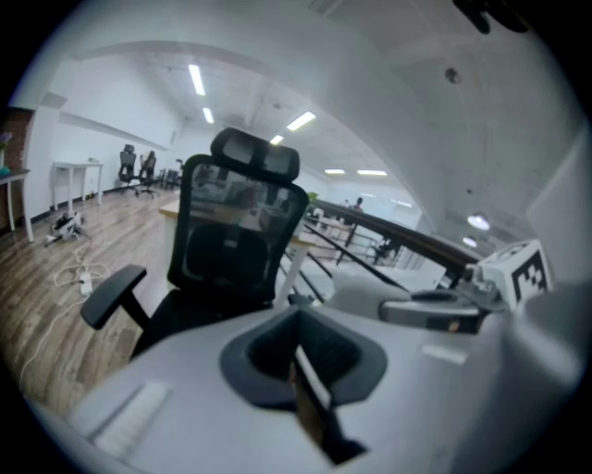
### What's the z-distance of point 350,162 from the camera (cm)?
about 481.2 centimetres

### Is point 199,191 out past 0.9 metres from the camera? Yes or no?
no

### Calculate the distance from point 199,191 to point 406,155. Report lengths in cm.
about 259.2 centimetres

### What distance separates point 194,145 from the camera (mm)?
about 4100 millimetres

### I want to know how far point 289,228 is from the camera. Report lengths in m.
about 0.587 metres

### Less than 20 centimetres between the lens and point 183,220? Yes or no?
no

